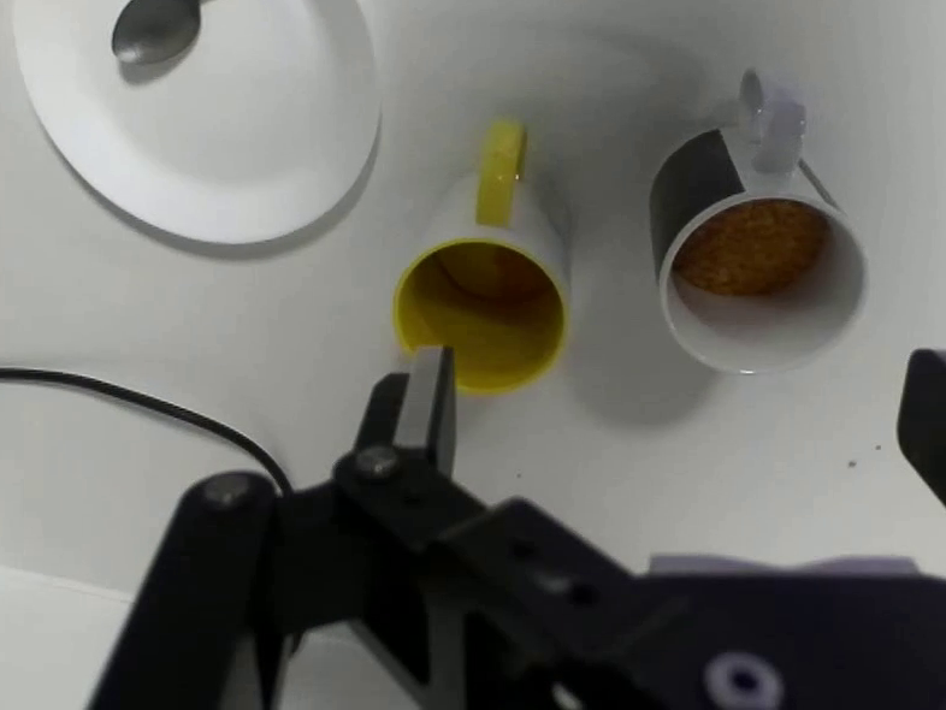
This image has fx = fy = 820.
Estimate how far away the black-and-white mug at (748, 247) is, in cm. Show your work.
Actual size ≈ 12.1 cm
Edges: (700, 134), (798, 364)
Size in pixels = √((798 - 700)² + (364 - 134)²) = 250 px
Distance = focal length · actual size / size in pixels = 820 · 12.1 / 250 = 39.7 cm
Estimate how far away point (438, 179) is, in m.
0.444
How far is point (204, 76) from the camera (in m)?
0.427
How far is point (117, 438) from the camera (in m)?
0.548
